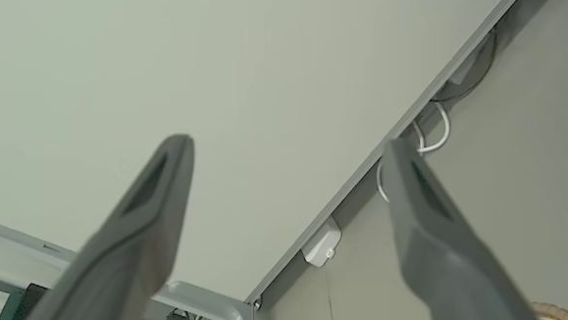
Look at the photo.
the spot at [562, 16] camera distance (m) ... 0.707
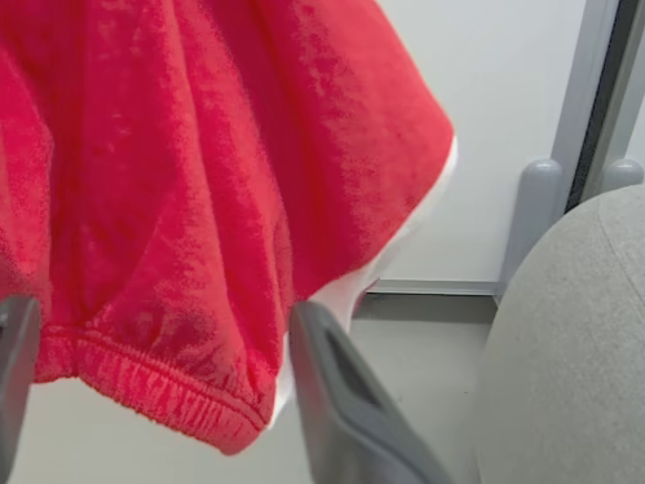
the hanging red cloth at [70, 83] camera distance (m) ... 0.137
